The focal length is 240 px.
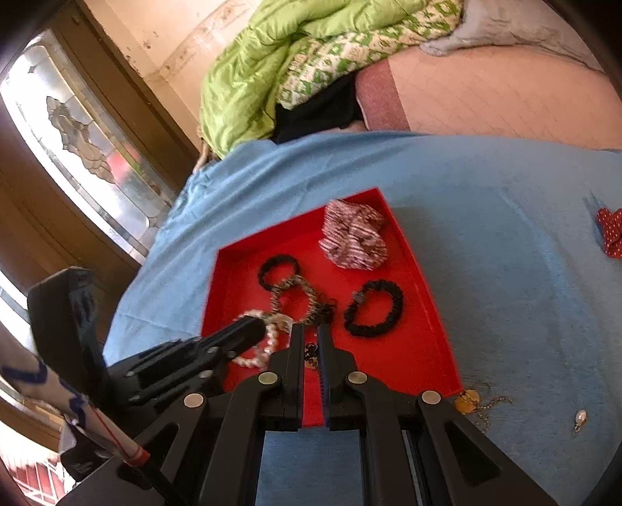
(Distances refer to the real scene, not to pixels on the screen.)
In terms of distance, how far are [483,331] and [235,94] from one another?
67.7 cm

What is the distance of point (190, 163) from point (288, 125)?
2.300 feet

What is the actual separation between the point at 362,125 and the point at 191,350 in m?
0.57

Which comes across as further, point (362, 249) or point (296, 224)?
point (296, 224)

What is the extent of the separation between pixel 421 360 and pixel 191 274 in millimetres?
369

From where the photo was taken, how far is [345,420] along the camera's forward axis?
0.209 ft

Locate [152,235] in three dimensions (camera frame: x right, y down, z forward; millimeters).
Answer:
(-674, -145, 881)

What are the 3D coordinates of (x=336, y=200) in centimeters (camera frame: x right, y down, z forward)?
(3.6, -8.0, 27.4)

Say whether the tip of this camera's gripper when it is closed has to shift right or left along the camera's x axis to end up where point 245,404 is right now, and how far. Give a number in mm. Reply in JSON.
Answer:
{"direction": "left", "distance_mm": 20}

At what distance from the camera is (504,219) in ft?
0.66

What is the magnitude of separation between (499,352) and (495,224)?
146 millimetres

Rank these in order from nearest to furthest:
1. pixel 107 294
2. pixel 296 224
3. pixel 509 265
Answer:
pixel 509 265, pixel 296 224, pixel 107 294

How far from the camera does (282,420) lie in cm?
6.4

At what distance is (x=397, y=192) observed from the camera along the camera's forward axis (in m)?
0.30

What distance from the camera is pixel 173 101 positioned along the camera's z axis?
0.80m

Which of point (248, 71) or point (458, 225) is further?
point (248, 71)

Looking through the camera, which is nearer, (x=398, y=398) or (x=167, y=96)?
(x=398, y=398)

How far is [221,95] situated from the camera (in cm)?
50.5

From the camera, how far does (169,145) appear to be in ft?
2.84

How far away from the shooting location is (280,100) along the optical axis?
1.640 ft

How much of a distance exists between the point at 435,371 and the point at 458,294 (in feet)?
0.25

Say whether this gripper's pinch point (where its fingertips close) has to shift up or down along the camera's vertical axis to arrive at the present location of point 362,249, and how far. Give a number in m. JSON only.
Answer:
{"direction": "up", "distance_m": 0.054}

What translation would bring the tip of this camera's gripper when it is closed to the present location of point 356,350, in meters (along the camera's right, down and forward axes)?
(0.043, 0.036, 0.070)

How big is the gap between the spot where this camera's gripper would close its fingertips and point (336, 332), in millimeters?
97

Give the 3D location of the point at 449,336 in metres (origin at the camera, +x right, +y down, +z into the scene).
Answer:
(0.122, 0.058, 0.172)

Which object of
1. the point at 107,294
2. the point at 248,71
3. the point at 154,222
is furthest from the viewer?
the point at 154,222

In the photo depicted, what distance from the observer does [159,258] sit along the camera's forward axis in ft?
1.52
